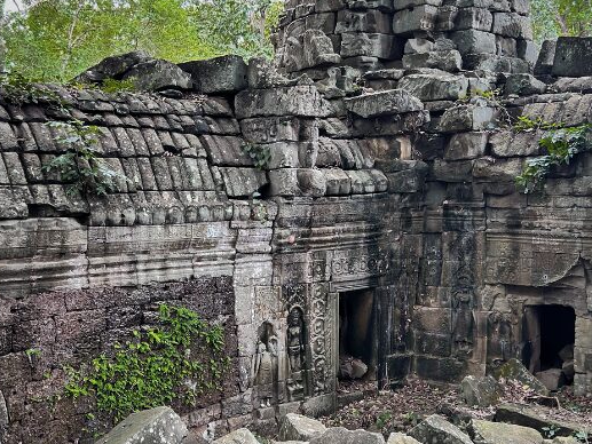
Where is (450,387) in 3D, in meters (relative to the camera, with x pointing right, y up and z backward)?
(1.91, -2.05, -9.55)

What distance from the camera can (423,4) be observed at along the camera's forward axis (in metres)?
11.1

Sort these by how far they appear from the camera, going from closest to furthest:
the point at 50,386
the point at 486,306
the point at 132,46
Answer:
the point at 50,386
the point at 486,306
the point at 132,46

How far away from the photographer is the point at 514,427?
7140mm

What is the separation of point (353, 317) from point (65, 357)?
4.33 metres

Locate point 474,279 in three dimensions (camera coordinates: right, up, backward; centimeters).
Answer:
(220, -72, -961)

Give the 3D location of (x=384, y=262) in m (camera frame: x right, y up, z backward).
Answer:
(1.10, -0.52, -9.74)

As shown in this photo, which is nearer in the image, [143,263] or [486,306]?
[143,263]

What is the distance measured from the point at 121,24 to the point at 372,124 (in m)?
10.6

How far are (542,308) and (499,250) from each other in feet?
3.87

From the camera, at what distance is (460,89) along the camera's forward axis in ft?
32.3

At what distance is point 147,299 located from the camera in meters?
7.27

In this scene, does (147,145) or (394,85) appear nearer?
(147,145)

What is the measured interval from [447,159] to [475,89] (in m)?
1.12

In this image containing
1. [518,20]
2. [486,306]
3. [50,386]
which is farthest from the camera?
[518,20]

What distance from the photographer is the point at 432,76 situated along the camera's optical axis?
10257 mm

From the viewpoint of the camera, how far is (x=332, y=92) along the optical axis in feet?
32.2

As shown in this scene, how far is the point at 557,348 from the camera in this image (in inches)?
406

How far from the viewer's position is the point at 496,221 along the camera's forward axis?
9.50 meters

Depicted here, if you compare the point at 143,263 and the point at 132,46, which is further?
the point at 132,46

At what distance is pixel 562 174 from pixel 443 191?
1443 mm

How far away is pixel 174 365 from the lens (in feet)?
24.3

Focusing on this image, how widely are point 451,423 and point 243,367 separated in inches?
87.2
